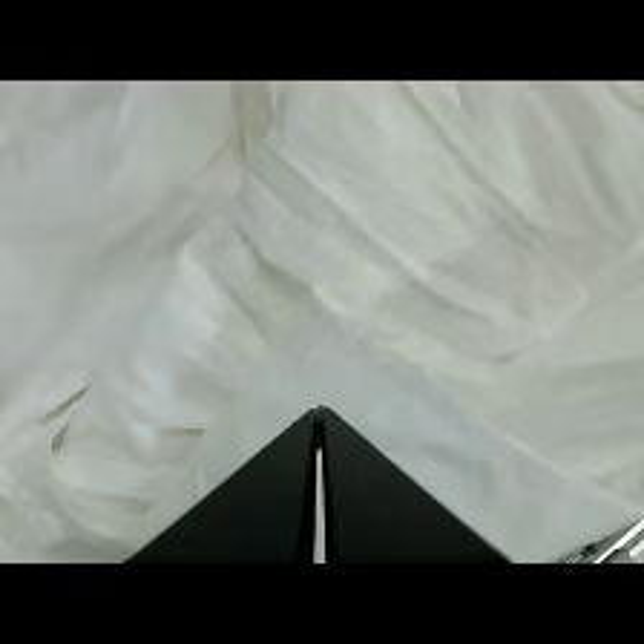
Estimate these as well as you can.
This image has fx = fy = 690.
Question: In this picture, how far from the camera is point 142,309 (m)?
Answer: 0.320

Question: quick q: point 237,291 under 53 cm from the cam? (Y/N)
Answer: Y.

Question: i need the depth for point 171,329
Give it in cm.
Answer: 32.5

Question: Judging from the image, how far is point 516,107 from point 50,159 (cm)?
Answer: 22.0

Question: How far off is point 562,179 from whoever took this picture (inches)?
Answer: 13.8

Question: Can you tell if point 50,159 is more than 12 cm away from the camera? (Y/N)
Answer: Y.

